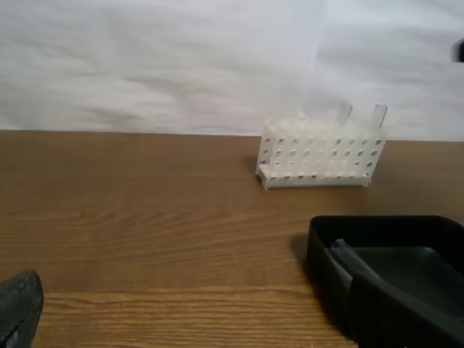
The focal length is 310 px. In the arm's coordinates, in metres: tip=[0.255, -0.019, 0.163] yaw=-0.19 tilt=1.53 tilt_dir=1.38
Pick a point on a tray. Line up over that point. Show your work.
Tray: pixel (412, 275)
Going straight down, the gripper lands: below the picture
Offset right in the picture ≈ 0.240 m
Offset up in the picture ≈ 0.194 m
Picture right, in the arm's axes = (cos(yaw), sin(yaw)) = (cos(-0.19), sin(-0.19)) = (0.982, -0.189)
Picture up, in the arm's axes = (-sin(yaw), cos(yaw)) = (0.189, 0.982)
Move = offset right × picture right + offset up × picture up = 0.240 × (0.982, -0.189) + 0.194 × (0.189, 0.982) = (0.272, 0.145) m
New position = tip + move = (0.255, -0.019) + (0.272, 0.145) = (0.527, 0.126) m
Length of the move = √(0.272² + 0.145²) = 0.308 m
Already lined up (within 0.02 m)? 0.308 ≥ 0.02, so no
